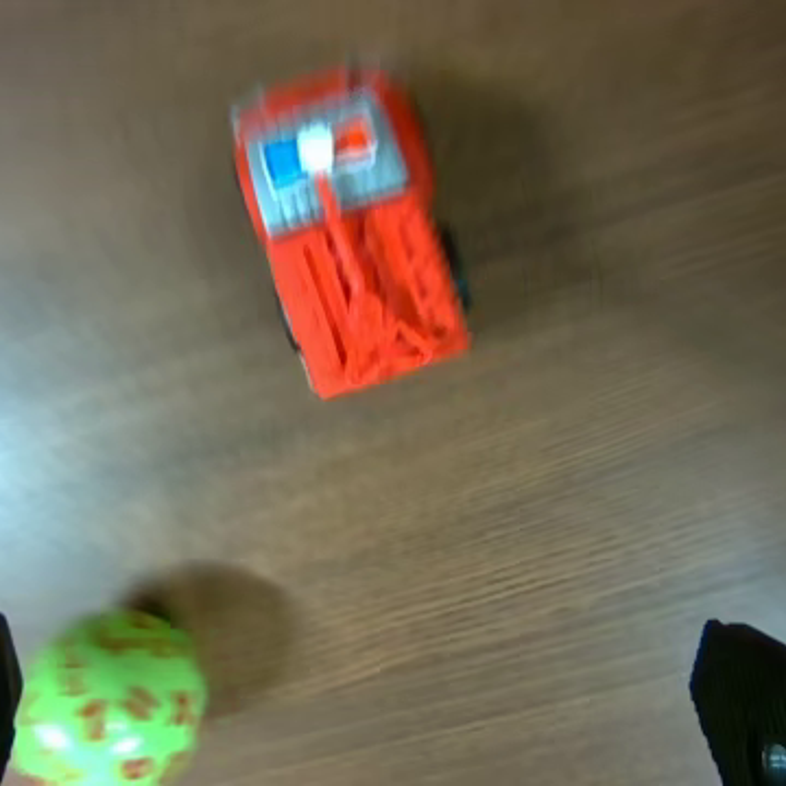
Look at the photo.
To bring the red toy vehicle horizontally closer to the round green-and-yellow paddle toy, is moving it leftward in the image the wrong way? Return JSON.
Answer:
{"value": "no"}
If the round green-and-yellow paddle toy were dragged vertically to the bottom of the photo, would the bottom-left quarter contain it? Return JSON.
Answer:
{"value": "yes"}
